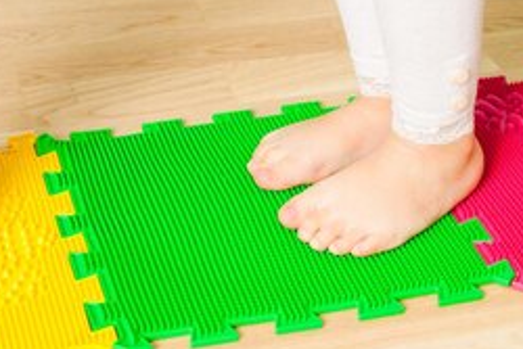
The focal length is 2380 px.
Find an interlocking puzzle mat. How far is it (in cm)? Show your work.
Pixel: (226, 241)
Endpoints: (51, 187), (507, 283)
Span in the image = √((507 − 51)² + (283 − 187)²) = 466 px
True span ≈ 25.6 cm
Depth = focal length × true span / span in the image = 2380 × 25.6 / 466 = 130.7 cm
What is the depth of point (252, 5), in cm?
158.8
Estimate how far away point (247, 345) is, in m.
1.25
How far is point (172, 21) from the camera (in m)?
1.56
